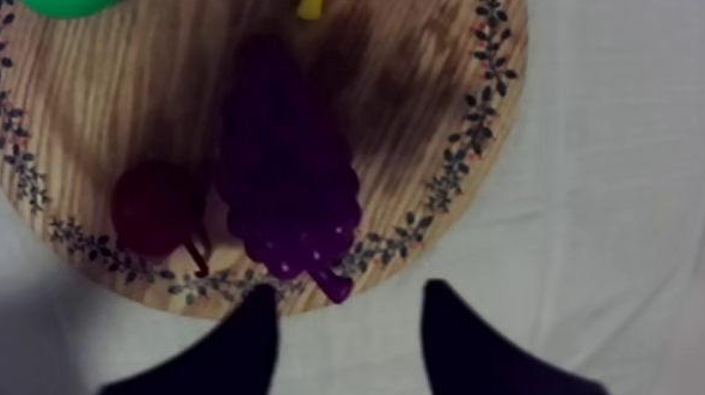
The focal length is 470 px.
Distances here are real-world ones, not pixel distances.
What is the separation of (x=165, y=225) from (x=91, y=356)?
0.139 metres

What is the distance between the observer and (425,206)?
25.4cm

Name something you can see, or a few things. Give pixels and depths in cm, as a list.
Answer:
- grapes (287, 183): 19.4 cm

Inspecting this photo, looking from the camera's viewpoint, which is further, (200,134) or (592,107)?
(592,107)

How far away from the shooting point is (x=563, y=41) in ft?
0.800

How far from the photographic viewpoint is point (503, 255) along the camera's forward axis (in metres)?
0.290

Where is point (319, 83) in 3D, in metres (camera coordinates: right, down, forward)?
(-0.017, -0.057, 0.227)

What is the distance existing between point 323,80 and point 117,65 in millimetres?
105

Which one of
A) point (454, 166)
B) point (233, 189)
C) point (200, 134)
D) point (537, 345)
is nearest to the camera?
point (233, 189)

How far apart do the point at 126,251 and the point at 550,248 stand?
26.6 cm

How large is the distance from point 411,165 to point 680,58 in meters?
0.222

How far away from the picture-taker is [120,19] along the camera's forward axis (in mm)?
194

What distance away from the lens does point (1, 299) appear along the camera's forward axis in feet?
0.748

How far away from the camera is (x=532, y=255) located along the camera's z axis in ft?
0.971

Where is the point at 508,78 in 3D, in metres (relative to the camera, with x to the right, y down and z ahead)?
(0.084, -0.065, 0.237)

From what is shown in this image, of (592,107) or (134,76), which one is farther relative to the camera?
(592,107)

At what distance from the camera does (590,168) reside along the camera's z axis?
0.280 m

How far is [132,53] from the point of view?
0.201 meters
